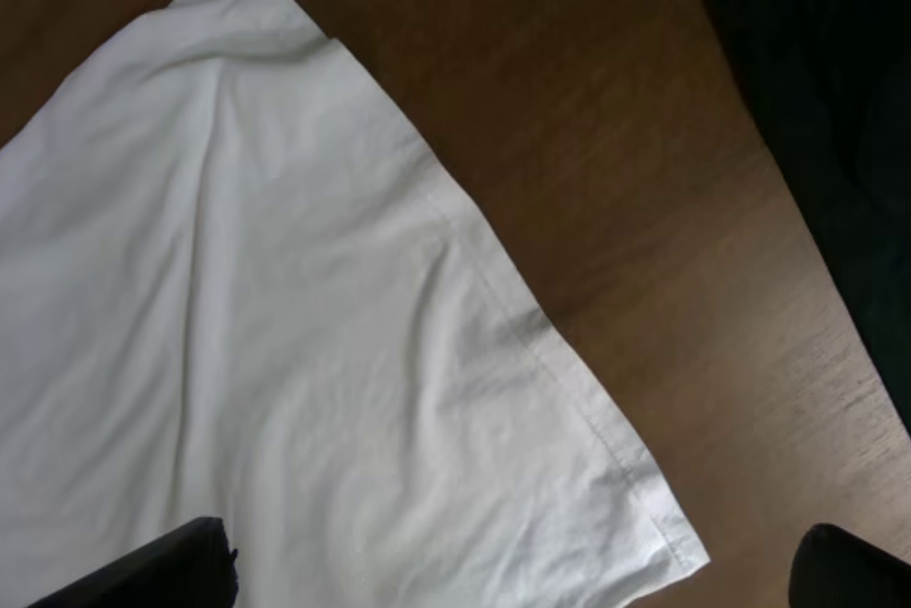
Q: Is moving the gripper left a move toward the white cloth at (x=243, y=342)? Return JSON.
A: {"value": true}
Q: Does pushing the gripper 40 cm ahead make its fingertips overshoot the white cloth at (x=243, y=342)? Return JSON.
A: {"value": true}
